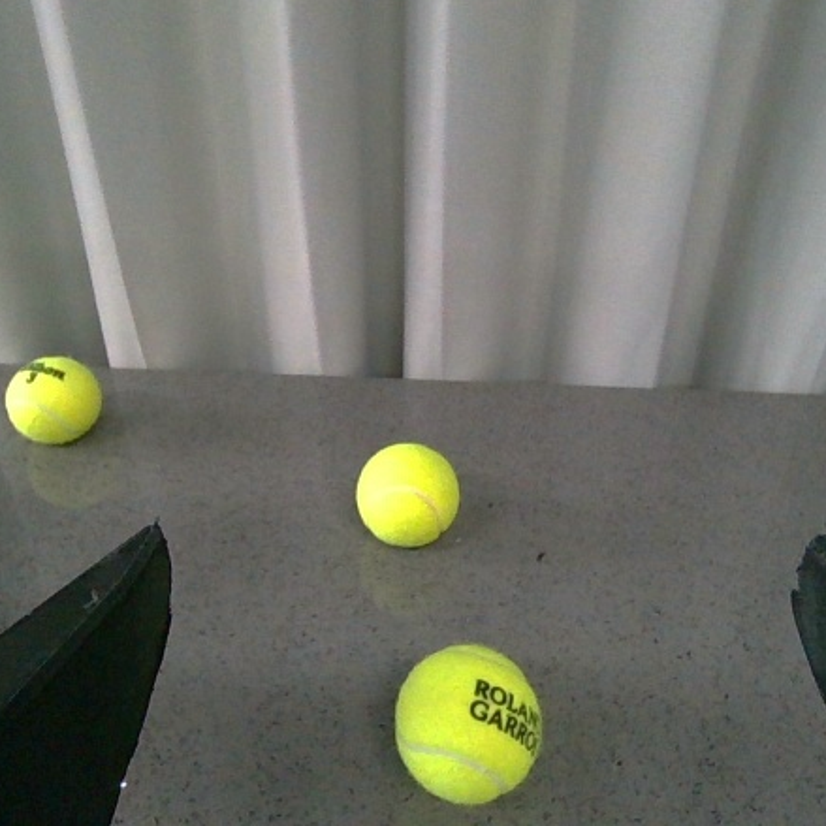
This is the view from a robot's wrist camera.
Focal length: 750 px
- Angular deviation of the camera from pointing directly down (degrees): 59
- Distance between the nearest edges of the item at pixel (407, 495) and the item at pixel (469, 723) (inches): 5.1
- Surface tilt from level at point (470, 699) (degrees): 16
